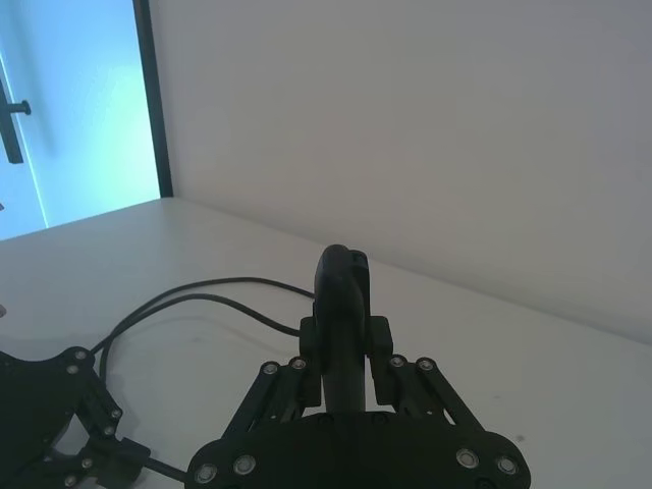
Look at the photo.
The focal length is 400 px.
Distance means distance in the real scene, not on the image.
- I want to know how far the point at (x=527, y=398) is from the point at (x=174, y=248). A rough figure will do. Spell it out.
- Forty-one centimetres.
- Pick the nearer of the point at (x=174, y=248) and the point at (x=568, y=158).
- The point at (x=568, y=158).
- The point at (x=527, y=398) nearer to the lens than the point at (x=497, y=271)? Write 1 for yes and 0 for no.
- 1
- Between the point at (x=53, y=433) and the point at (x=159, y=32), how much farther out is the latter? A rough figure will do. Spell it out.
- Forty-four centimetres.
- Any idea how far the point at (x=497, y=271) is from the point at (x=581, y=114)? A rough figure will do. Spell it out.
- Seventeen centimetres.
